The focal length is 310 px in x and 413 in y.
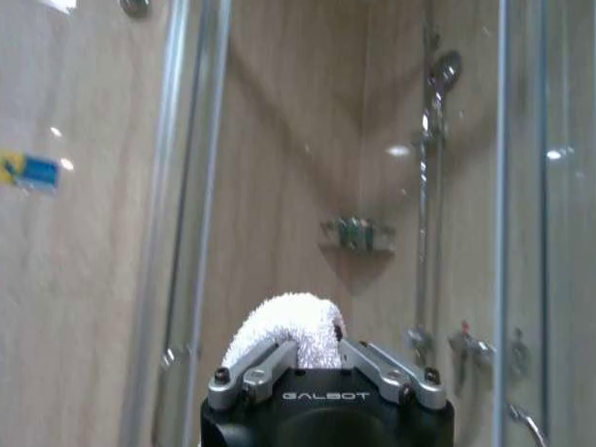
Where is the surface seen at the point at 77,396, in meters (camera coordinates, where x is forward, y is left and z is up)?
(0.862, 0.620, -0.364)

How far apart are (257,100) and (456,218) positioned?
81.0 cm

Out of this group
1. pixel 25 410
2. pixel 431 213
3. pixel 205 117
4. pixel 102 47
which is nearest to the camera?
pixel 205 117

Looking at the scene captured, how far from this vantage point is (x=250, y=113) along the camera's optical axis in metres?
1.23

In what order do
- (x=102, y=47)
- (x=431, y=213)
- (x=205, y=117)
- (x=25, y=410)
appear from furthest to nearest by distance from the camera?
(x=431, y=213), (x=102, y=47), (x=25, y=410), (x=205, y=117)

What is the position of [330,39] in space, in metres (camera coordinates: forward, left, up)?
(1.457, -0.152, 0.641)

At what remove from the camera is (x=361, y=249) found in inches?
53.64

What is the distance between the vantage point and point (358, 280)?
137.8 centimetres

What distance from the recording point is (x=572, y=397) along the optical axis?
0.71 meters

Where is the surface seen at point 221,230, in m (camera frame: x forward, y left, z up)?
(1.115, 0.273, -0.019)

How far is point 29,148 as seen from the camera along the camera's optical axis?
85.2cm

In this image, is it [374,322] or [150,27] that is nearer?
[150,27]

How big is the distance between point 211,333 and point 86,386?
360mm

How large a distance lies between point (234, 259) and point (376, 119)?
0.82 meters

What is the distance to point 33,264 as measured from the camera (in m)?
0.83

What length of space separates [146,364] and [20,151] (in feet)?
1.83

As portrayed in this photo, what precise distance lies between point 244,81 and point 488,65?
34.24 inches

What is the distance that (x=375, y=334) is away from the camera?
1240 mm

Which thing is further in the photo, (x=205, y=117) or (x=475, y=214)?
(x=475, y=214)

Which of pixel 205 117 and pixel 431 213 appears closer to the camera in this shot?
pixel 205 117

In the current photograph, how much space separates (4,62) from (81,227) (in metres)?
0.37

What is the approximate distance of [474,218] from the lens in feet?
3.31

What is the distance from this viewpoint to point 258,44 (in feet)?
4.13
